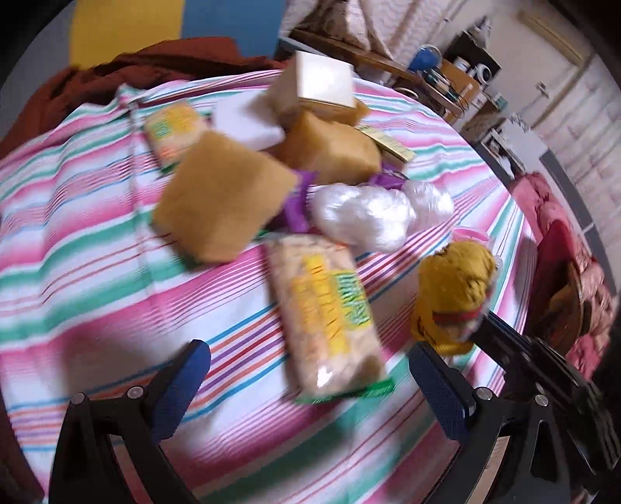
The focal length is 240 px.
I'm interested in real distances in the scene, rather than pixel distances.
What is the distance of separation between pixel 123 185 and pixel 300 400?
198mm

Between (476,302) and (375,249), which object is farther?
(375,249)

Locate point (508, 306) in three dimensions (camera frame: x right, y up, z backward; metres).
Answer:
(0.258, -0.045, -0.225)

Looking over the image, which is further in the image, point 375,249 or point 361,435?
point 375,249

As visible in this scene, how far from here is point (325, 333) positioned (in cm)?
12.2

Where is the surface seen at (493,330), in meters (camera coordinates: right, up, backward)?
(0.113, -0.036, -0.111)

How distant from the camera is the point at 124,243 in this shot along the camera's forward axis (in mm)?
123

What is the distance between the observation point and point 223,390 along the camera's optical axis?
0.356 feet

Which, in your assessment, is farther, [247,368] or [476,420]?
[247,368]

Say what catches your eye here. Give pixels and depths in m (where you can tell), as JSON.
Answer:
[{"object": "clear plastic bag", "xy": [365, 213]}, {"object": "white block", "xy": [248, 120], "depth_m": 0.181}, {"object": "yellow-green snack packet", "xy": [322, 310], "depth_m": 0.127}, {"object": "cream box", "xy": [322, 81], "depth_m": 0.148}]

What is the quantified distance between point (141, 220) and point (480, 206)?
0.455m

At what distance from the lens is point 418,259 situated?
20.0cm

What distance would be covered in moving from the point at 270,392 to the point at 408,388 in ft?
0.310

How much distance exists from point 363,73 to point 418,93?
832 millimetres

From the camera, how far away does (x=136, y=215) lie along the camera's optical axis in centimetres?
13.3

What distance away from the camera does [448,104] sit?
3.692 ft

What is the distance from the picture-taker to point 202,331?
11.9cm

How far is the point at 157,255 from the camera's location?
0.128m
